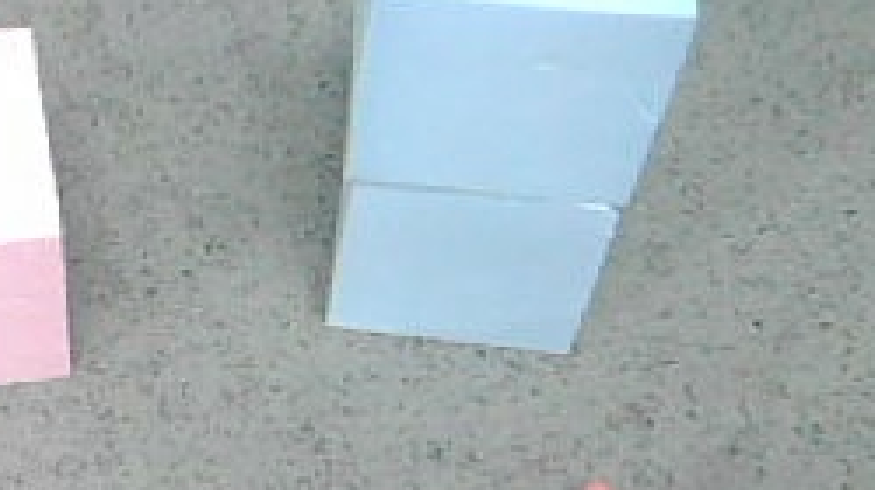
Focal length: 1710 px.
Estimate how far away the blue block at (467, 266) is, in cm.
38.7
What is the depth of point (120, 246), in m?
0.431
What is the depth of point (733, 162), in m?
0.454
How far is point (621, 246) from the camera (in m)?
0.437
